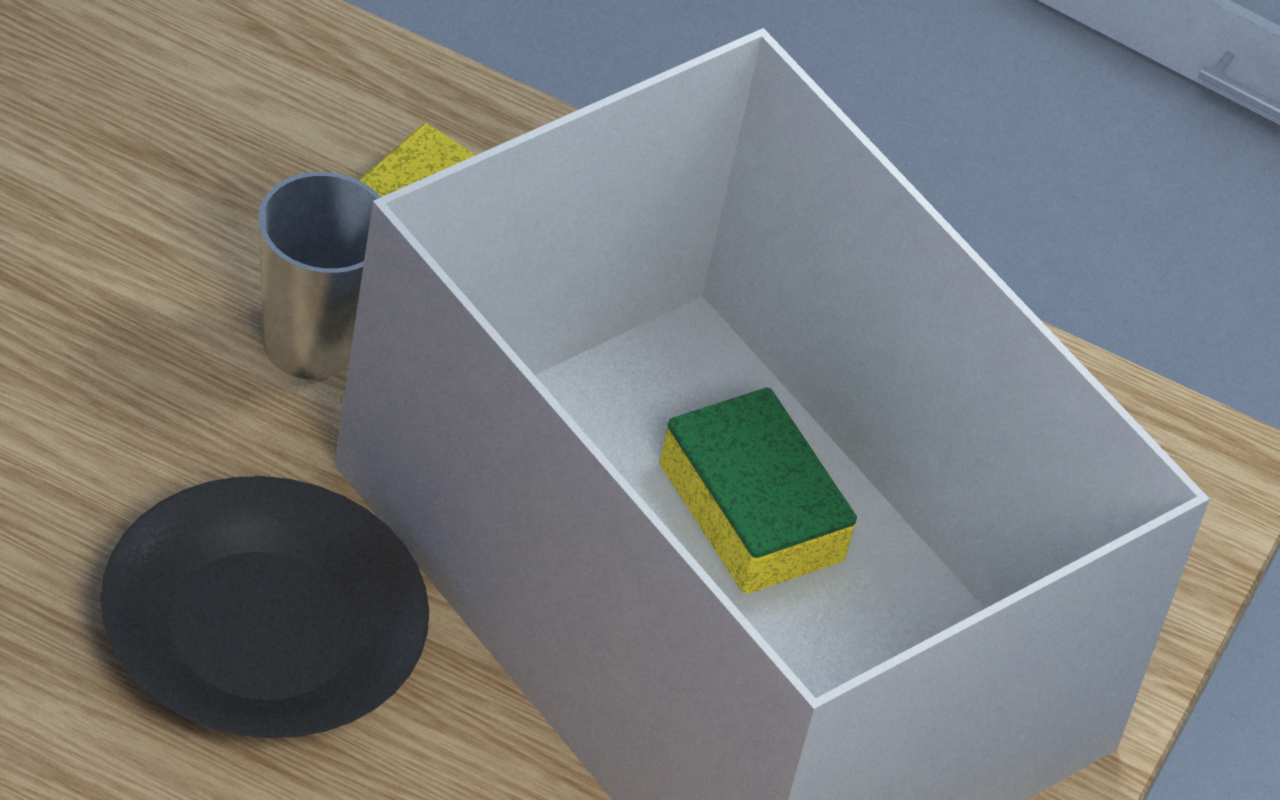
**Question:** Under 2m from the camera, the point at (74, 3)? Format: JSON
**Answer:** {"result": false}

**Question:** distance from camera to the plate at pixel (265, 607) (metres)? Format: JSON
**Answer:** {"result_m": 2.62}

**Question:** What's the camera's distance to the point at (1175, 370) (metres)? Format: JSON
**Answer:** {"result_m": 3.66}

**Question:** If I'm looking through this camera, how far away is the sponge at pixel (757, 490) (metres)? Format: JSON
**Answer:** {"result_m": 2.67}

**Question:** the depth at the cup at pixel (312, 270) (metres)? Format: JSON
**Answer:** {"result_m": 2.65}

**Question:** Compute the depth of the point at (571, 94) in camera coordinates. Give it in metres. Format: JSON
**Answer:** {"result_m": 3.75}

